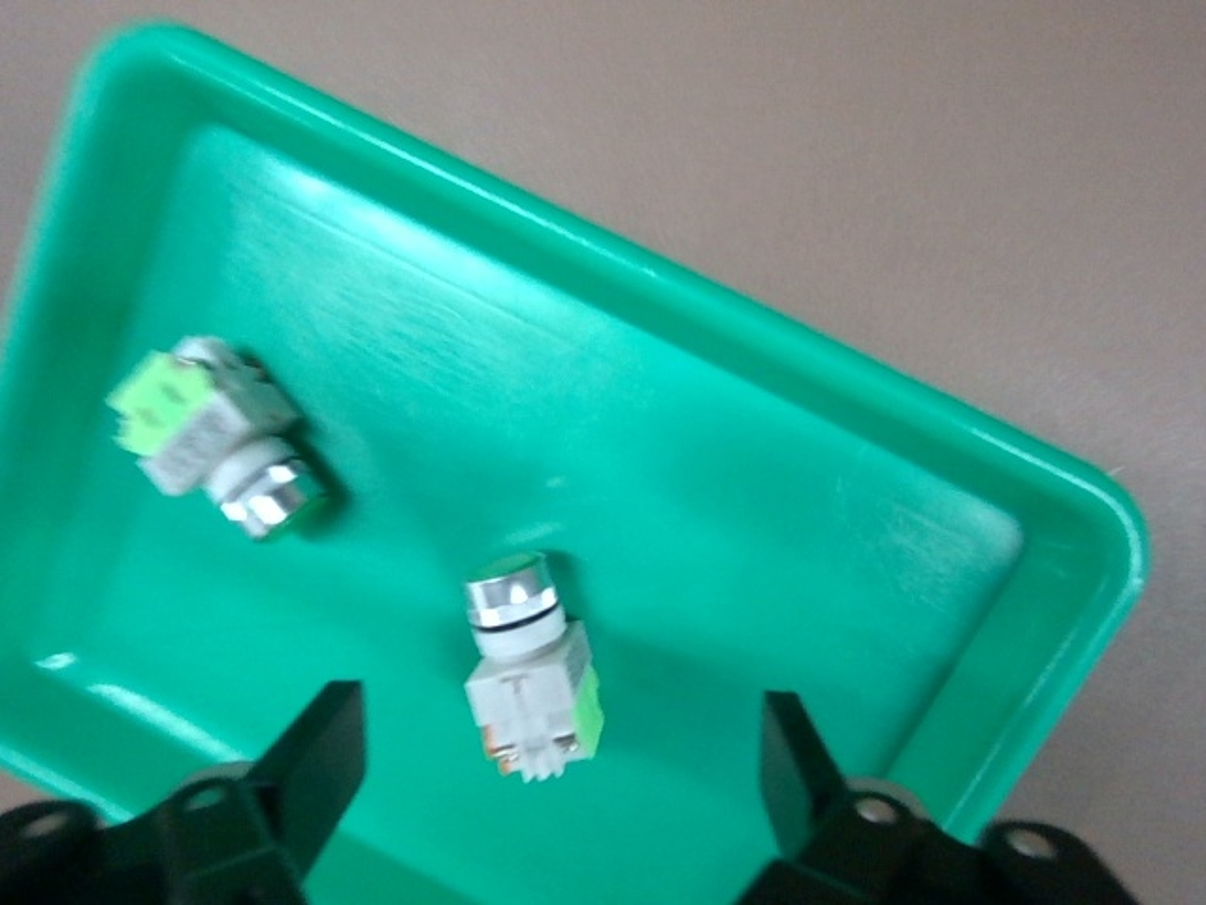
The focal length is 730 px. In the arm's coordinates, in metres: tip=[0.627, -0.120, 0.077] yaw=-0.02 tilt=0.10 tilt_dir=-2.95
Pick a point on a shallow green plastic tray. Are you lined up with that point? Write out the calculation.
Shallow green plastic tray: pixel (767, 513)
Spot straight below the gripper: (602, 620)
Offset right in the picture ≈ 0.054 m
Offset up in the picture ≈ 0.037 m
Picture right, in the arm's axes = (cos(yaw), sin(yaw)) = (cos(-0.02), sin(-0.02)) = (1.000, -0.020)
Picture up, in the arm's axes = (-sin(yaw), cos(yaw)) = (0.020, 1.000)
Move = offset right × picture right + offset up × picture up = 0.054 × (1.000, -0.020) + 0.037 × (0.020, 1.000) = (0.055, 0.036) m
Target = tip + move = (0.627, -0.120) + (0.055, 0.036) = (0.682, -0.084) m
Distance to move = √(0.055² + 0.036²) = 0.066 m
Lined up (within 0.02 m)? 0.066 ≥ 0.02, so no
